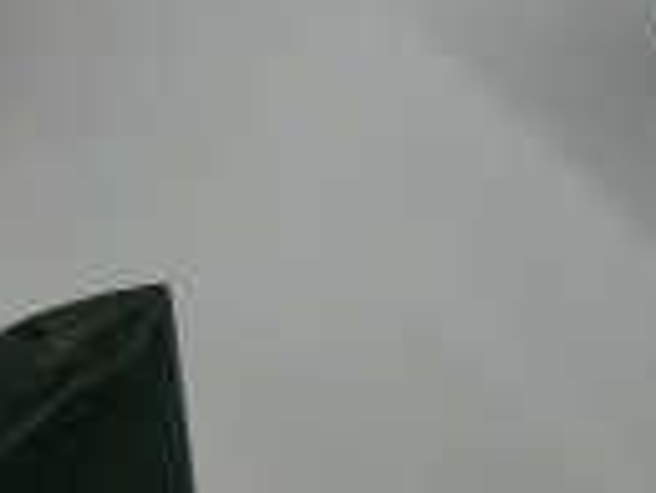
Range to point column 424, row 404? Measure in inches. Roughly is fine. Format: JSON
=> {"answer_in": 9}
Q: distance between point column 261, row 434 and point column 236, row 114? Measure in inches. Roughly is fine. Format: JSON
=> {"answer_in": 3}
Tell me the distance from the viewpoint to point column 378, row 195. Measure in inches. Roughly is fine. Format: JSON
=> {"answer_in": 10}
How far into the scene is point column 261, row 434, counting from the camera? Measure in inches. Roughly is fine. Format: JSON
=> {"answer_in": 9}
Which of point column 389, row 373 and point column 292, row 22 is at the front, depth-wise? Format: JSON
=> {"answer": "point column 389, row 373"}
Not the pixel distance, the real one: how far is point column 378, row 195 from point column 582, row 398? Measure in inches. Roughly is fine. Format: JSON
=> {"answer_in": 3}
what depth is point column 236, row 114 at
Measure in inches. Roughly is fine. Format: JSON
=> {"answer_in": 11}
Tell me the distance from the viewpoint to point column 582, row 398. Measure in inches. Roughly is fine. Format: JSON
=> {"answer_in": 8}
